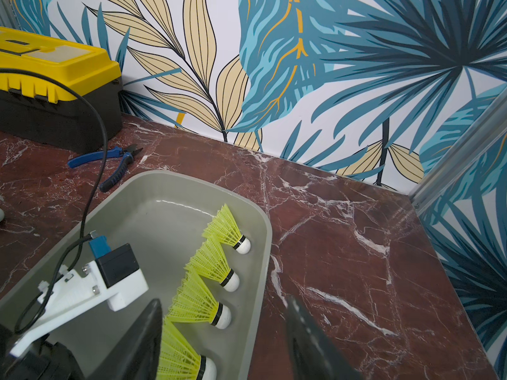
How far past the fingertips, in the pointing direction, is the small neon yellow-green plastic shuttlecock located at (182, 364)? Around 6.1 cm forward.
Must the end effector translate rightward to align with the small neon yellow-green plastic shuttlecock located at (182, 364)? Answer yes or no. no
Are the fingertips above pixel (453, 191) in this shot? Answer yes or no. No.
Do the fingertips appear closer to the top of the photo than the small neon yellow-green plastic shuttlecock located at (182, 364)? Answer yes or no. Yes.
